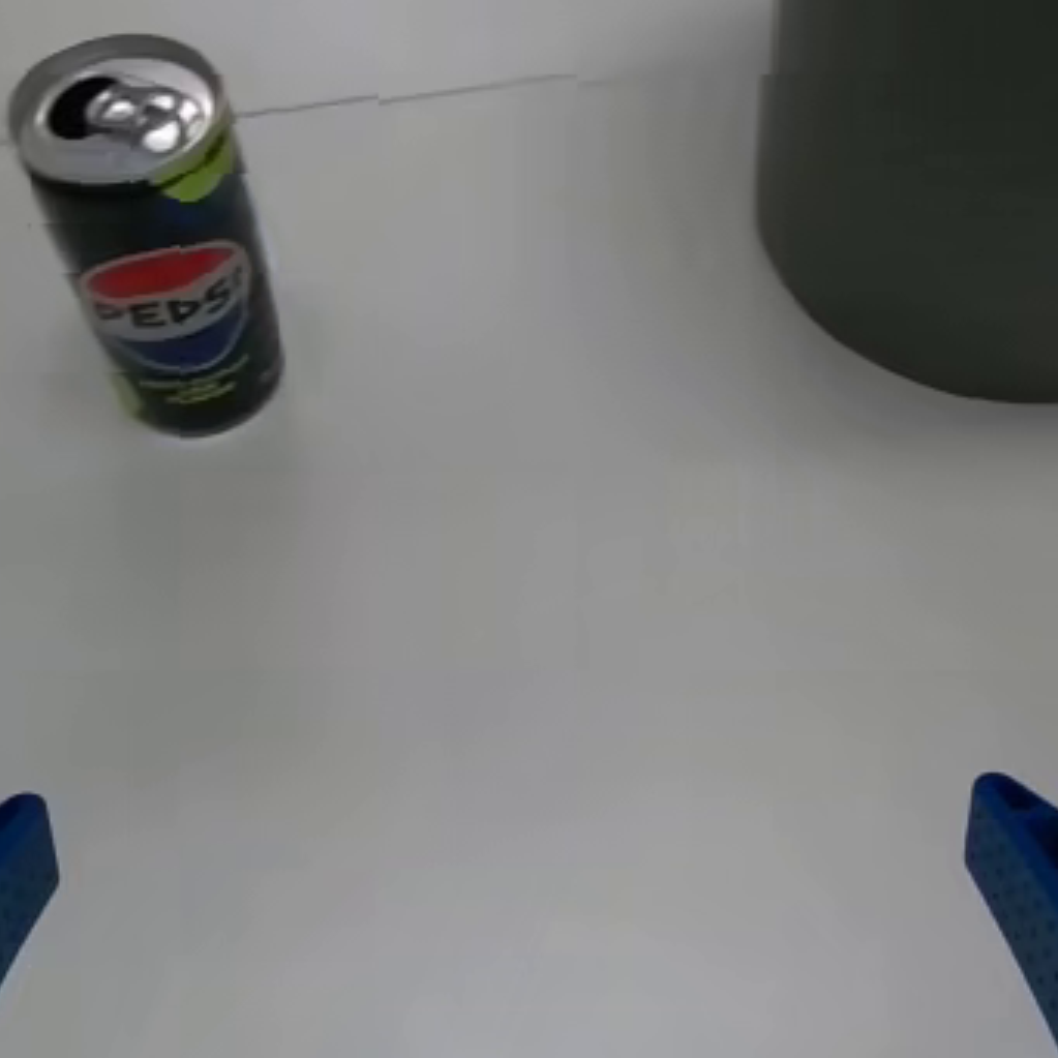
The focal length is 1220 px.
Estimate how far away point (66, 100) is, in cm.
29.4
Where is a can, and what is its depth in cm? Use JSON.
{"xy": [141, 178], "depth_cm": 28.3}
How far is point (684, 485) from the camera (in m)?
0.363
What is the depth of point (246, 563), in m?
0.343
